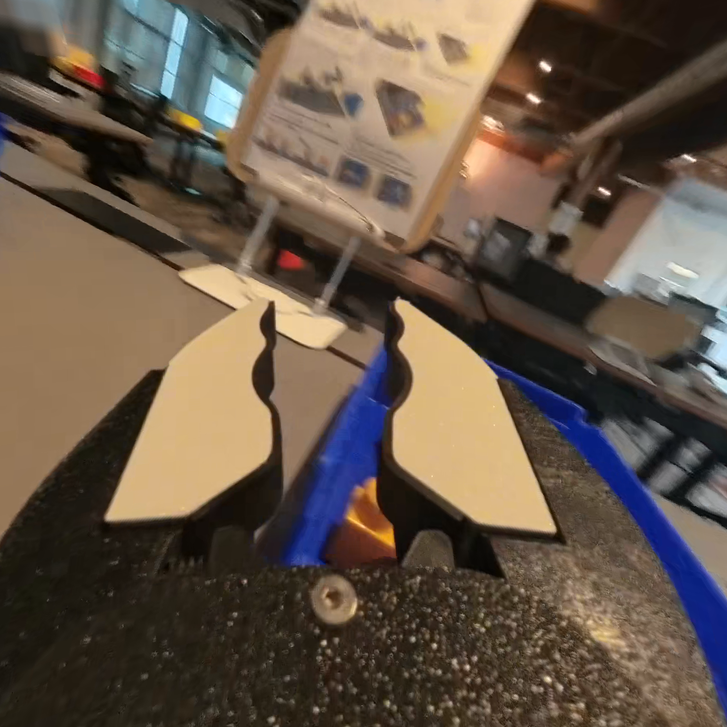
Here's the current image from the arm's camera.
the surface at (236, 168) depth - 0.56 m
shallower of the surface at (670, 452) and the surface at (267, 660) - The surface at (267, 660)
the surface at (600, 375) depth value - 1.80 m
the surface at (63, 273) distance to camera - 0.39 m
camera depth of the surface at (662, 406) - 1.79 m
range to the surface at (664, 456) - 2.09 m
